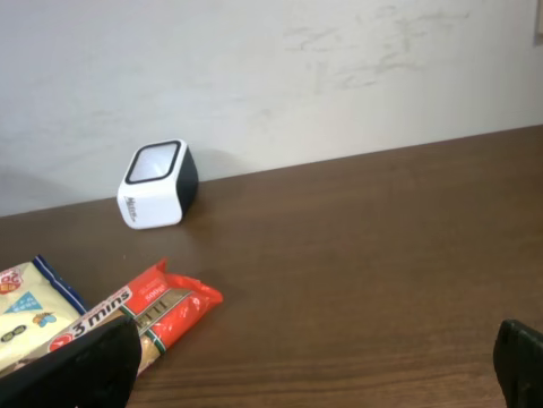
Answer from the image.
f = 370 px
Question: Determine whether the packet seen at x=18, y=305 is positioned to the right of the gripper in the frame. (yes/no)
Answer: No

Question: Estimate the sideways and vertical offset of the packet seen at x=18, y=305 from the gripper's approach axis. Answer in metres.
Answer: 0.301 metres left, 0.175 metres down

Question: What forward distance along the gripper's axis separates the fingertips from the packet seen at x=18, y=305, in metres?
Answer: About 0.216 metres

